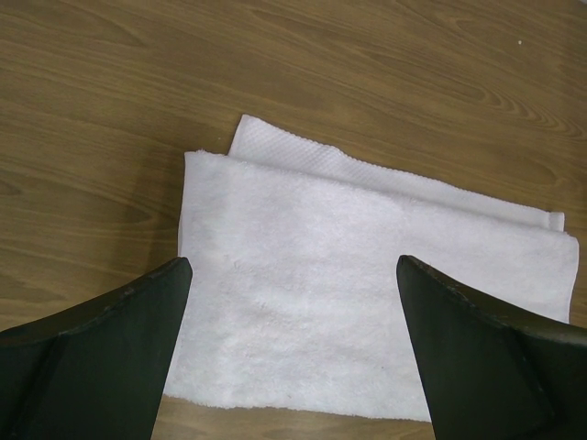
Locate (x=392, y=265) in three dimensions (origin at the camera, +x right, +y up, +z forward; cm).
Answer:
(8.8, -4.1, 32.3)

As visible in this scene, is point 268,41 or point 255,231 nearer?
point 255,231

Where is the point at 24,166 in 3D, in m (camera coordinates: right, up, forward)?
(-0.209, 0.041, 0.275)

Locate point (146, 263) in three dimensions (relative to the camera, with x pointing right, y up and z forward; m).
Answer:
(-0.121, -0.036, 0.292)

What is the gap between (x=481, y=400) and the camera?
0.268 feet

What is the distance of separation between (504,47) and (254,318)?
42.1cm

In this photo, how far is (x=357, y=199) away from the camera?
1.033 feet

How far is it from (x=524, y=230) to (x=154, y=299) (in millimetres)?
385

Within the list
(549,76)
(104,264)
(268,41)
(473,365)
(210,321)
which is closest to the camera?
(473,365)

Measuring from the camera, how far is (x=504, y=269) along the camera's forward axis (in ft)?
1.17

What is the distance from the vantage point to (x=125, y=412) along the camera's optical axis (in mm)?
93

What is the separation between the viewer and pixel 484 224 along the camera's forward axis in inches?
14.01

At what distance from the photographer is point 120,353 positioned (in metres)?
0.09

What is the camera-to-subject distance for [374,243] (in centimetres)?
32.0

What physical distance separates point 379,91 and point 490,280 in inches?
8.69

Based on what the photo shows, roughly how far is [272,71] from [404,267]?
26.0 centimetres

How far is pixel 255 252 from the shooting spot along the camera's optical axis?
11.51 inches

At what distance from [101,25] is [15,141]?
0.391 feet

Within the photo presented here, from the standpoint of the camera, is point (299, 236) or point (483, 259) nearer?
point (299, 236)

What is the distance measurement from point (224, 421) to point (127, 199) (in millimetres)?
201

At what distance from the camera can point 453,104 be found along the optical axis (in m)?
0.39

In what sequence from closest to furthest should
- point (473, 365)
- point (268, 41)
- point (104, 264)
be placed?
point (473, 365) < point (104, 264) < point (268, 41)
